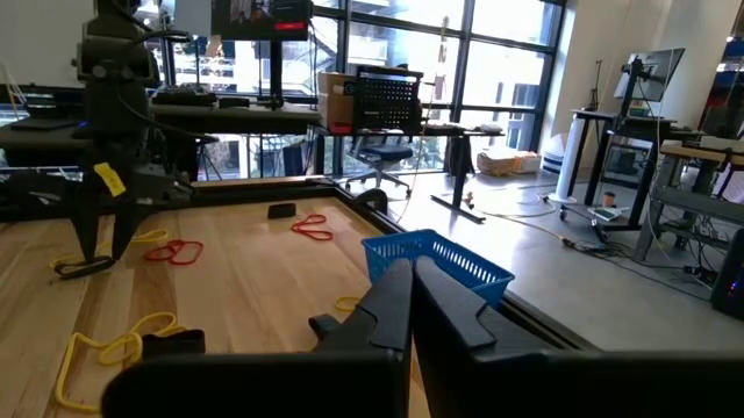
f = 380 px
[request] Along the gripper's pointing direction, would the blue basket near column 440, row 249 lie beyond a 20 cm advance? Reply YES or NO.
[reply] YES
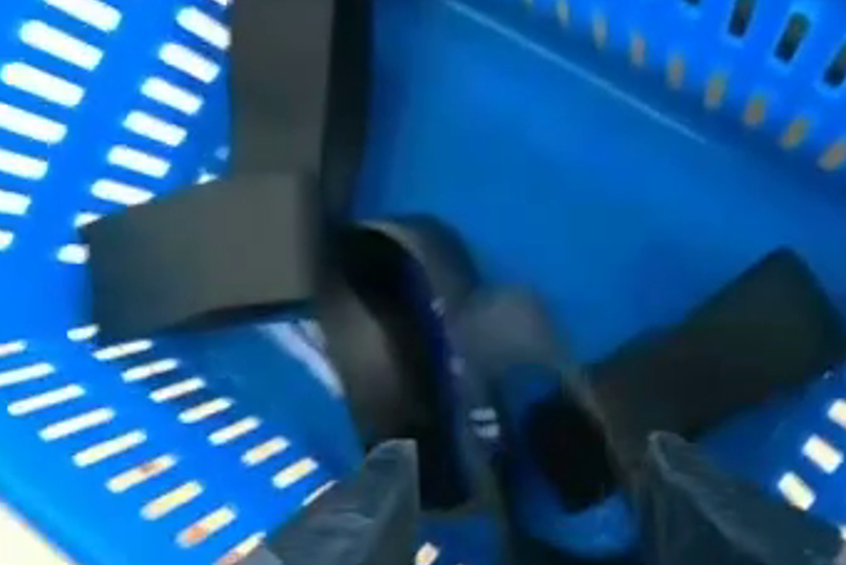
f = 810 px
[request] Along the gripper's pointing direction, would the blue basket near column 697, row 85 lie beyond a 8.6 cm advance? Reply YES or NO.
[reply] NO
